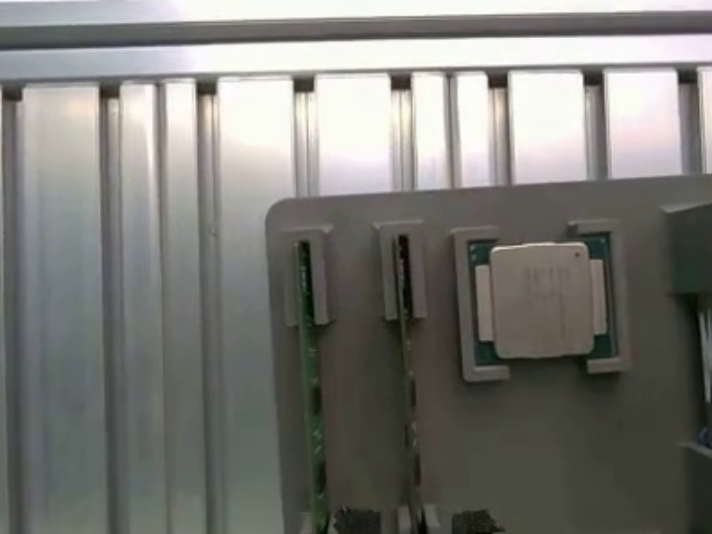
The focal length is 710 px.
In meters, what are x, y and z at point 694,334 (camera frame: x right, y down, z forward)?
(0.136, 0.027, 0.276)

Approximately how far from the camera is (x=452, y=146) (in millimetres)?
291

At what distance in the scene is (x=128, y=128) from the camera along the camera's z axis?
11.50 inches

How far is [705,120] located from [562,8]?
7.6 centimetres

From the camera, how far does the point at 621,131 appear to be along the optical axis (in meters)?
0.287

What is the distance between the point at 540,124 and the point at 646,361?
0.343ft

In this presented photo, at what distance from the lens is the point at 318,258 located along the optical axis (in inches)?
10.17

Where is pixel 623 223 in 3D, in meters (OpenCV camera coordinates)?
(0.107, -0.018, 0.279)

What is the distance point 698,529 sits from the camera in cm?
26.9

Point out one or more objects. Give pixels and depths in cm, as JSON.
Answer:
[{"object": "ram", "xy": [413, 404], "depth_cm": 27.0}, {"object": "grey tray", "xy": [562, 439], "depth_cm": 27.5}]

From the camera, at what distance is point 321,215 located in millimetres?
282

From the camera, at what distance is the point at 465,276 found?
0.268 metres

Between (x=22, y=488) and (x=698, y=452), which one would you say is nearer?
(x=698, y=452)

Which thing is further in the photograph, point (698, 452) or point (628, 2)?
point (628, 2)

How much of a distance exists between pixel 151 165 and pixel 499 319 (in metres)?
0.153

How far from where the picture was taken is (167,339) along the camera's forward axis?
0.288 meters

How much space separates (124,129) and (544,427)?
207mm
